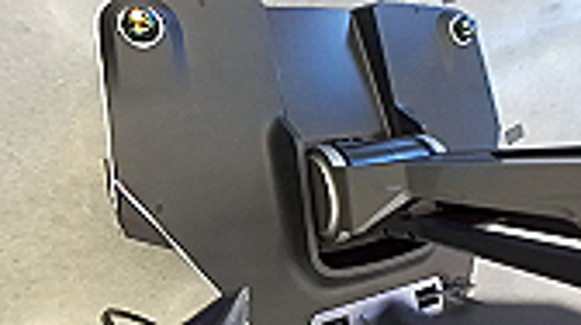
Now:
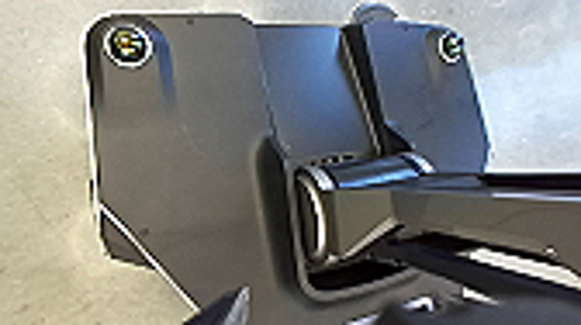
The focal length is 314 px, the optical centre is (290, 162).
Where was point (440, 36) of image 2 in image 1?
[451, 18]
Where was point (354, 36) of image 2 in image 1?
[364, 19]
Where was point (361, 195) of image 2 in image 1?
[374, 170]
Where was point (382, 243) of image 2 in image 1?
[394, 219]
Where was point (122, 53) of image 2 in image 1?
[136, 32]
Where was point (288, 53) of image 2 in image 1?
[298, 36]
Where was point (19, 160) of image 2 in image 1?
[33, 145]
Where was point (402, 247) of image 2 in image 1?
[416, 221]
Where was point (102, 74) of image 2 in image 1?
[115, 53]
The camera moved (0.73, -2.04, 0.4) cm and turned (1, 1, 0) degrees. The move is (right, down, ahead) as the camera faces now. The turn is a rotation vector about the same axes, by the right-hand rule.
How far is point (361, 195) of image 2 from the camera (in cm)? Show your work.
Same point in image 1: (374, 170)
Lens distortion: small
With the camera's turn undone = (374, 170) rotated by (-1, -1, 0) degrees = (368, 175)
Disparity in y = 175 - 195 = -20 px
Pixels from centre = 175 - 162 = 13 px
Depth = (focal length * move down - pixels from centre * move ahead) / disparity = (314 * (-2.04) - 13 * 0.4) / (-20) = (-640.56 - 5.2) / (-20) = -645.76 / (-20) = 32.3 cm
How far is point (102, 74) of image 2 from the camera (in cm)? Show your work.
Same point in image 1: (115, 53)
Lens distortion: small
With the camera's turn undone = (115, 53) rotated by (-1, -1, 0) degrees = (109, 58)
Disparity in y = 58 - 74 = -16 px
Pixels from centre = 58 - 162 = -104 px
Depth = (focal length * move down - pixels from centre * move ahead) / disparity = (314 * (-2.04) - (-104) * 0.4) / (-16) = (-640.56 - (-41.6)) / (-16) = -598.96 / (-16) = 37.4 cm
